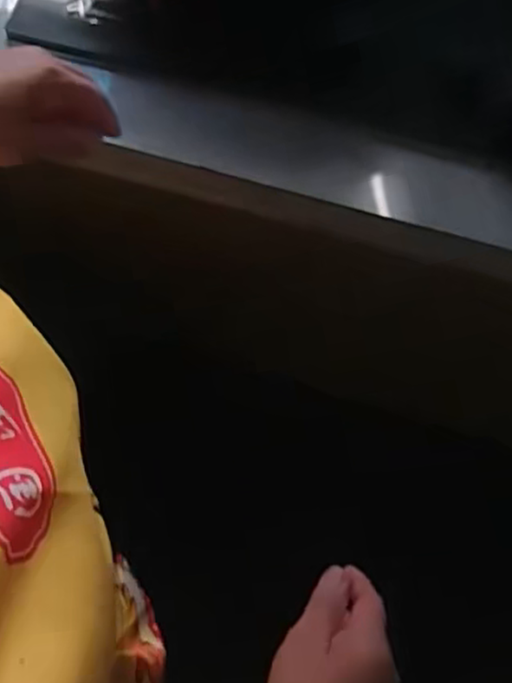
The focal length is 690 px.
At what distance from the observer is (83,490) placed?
0.312 meters

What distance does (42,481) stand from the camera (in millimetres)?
282

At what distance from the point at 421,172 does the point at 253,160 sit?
0.151m

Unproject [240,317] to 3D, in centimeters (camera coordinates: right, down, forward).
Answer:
(-1.8, -2.6, 69.5)

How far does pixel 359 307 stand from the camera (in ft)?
2.249

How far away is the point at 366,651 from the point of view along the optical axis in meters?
0.445

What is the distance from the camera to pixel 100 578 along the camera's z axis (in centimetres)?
30.7

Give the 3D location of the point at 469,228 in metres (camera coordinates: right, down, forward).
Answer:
(0.183, -0.102, 0.626)

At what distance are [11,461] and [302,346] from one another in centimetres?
46.7

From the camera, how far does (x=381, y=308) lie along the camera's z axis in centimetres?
68.4

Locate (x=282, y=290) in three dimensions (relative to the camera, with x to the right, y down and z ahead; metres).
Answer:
(0.024, -0.052, 0.676)

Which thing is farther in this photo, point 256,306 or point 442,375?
point 442,375

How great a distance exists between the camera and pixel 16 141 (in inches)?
15.73

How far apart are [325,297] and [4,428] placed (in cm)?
43.9

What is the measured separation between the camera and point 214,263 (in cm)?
65.3

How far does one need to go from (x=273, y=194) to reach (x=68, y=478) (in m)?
0.381

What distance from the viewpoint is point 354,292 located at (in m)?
0.676

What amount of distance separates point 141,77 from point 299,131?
0.534 feet
